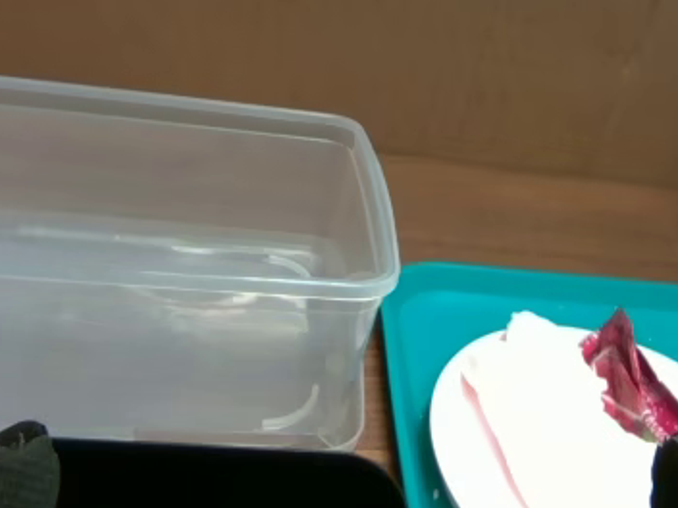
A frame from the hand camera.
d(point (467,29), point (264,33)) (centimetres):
18
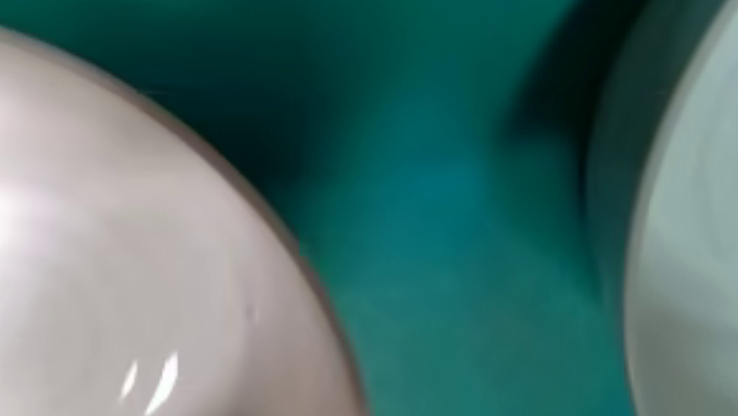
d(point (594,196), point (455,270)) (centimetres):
3
